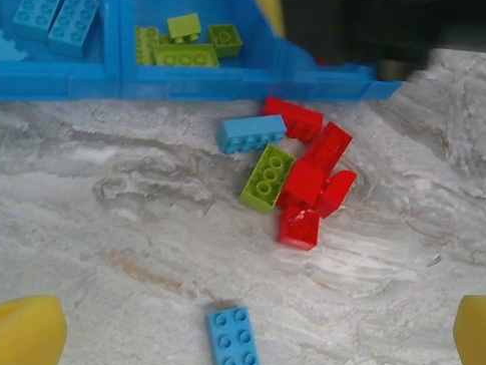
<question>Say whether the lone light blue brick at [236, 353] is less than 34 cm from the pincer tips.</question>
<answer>Yes.</answer>
